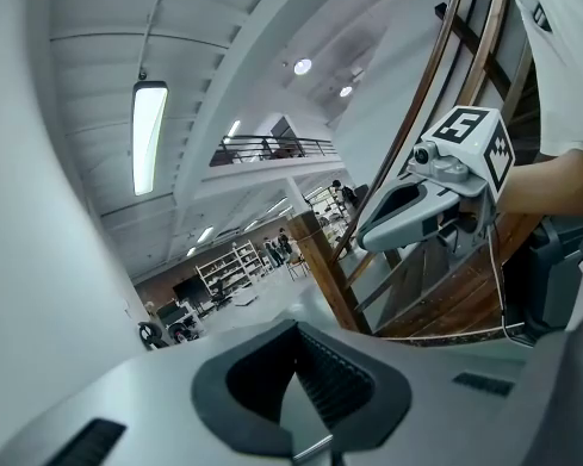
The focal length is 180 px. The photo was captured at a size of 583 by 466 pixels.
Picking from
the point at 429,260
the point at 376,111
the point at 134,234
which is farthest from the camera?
the point at 134,234

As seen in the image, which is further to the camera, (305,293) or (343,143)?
(305,293)

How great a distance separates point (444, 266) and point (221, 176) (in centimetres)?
323.9

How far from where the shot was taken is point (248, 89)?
1.179 metres

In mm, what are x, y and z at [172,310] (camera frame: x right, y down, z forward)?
(-3320, 2150, 4219)

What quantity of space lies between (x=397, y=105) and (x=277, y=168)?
9.362 feet

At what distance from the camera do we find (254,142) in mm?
4152

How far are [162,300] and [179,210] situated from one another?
4027mm

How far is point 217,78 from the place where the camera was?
1.057 m

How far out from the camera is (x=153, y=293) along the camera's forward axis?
4773 mm

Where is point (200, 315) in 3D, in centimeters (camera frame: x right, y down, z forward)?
(-288.2, 261.0, 504.1)

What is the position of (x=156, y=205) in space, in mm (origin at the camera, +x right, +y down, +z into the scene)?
(-1987, -409, 2275)

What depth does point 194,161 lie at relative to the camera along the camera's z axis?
1703 millimetres

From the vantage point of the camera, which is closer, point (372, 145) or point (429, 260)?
point (429, 260)

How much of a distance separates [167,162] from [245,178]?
5.561 feet

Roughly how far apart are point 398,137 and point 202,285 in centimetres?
611.3

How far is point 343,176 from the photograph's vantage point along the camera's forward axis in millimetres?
5919

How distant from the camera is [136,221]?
80.35 inches

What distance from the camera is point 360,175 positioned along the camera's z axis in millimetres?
2140

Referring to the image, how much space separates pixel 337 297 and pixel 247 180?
2.870 meters

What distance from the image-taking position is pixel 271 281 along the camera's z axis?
541.6 cm

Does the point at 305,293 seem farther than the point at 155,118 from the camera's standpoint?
Yes

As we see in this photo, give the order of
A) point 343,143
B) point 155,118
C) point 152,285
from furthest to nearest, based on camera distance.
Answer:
point 152,285 > point 343,143 > point 155,118
